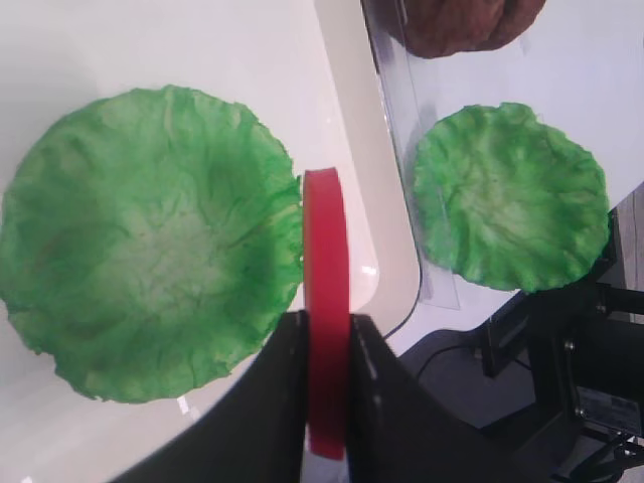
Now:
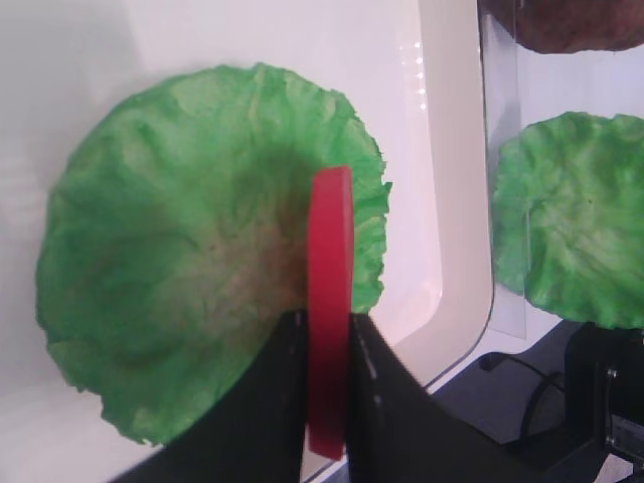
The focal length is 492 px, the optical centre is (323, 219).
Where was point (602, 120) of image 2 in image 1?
[491, 109]
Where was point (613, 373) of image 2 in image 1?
[570, 346]
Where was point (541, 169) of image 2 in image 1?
[453, 158]
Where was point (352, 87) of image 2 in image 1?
[267, 100]
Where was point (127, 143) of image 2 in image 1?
[61, 153]
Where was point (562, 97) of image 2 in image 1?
[478, 96]
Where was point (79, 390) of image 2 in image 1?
[37, 353]
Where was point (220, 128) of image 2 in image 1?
[140, 138]
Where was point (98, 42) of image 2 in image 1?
[37, 80]
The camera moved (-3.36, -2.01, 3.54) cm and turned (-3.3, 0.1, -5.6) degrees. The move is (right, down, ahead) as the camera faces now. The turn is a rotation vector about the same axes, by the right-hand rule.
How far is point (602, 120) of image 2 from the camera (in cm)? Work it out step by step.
In image 1: (491, 109)
Lens distortion: small
Without the rotation = (491, 109) rotated by (3.3, -0.1, 5.6) degrees = (504, 96)
Disparity in x = 504 - 602 = -98 px
Pixels from centre = 504 - 323 = 181 px
Depth = (focal length × move right - pixels from centre × move ahead) / disparity = (492 × (-3.36) - 181 × 3.54) / (-98) = (-1653.12 - 640.74) / (-98) = -2293.86 / (-98) = 23.4 cm
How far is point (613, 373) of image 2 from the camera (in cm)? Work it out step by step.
In image 1: (570, 346)
Lens distortion: small
Without the rotation = (570, 346) rotated by (3.3, -0.1, 5.6) degrees = (553, 339)
Disparity in x = 553 - 613 = -60 px
Pixels from centre = 553 - 323 = 230 px
Depth = (focal length × move right - pixels from centre × move ahead) / disparity = (492 × (-3.36) - 230 × 3.54) / (-60) = (-1653.12 - 814.2) / (-60) = -2467.32 / (-60) = 41.1 cm
